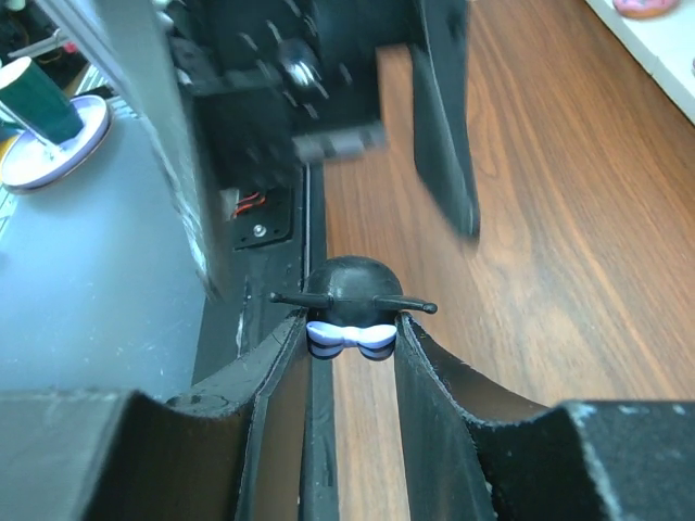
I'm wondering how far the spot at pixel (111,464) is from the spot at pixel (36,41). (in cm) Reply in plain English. Approximately 151.9 cm.
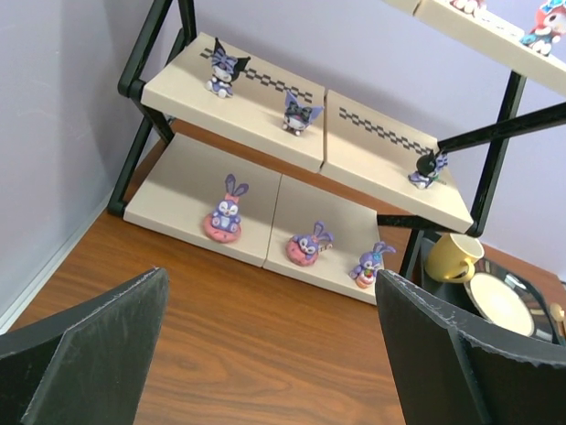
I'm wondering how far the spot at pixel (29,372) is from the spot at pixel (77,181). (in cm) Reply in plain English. Approximately 51.6 cm.
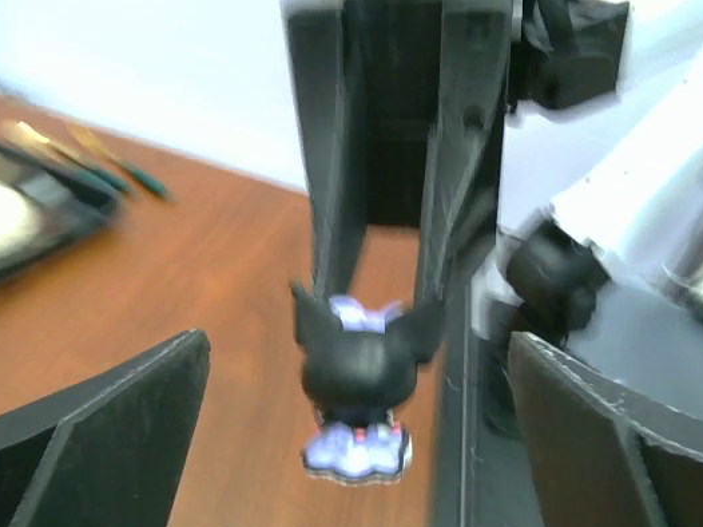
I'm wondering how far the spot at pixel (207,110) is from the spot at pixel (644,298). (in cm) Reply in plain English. Approximately 67.0 cm.
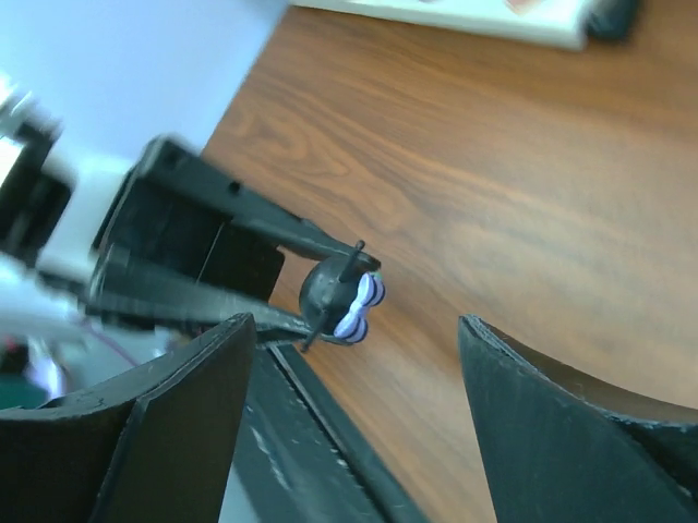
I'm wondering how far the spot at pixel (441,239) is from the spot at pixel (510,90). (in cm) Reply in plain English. Approximately 14.2 cm.
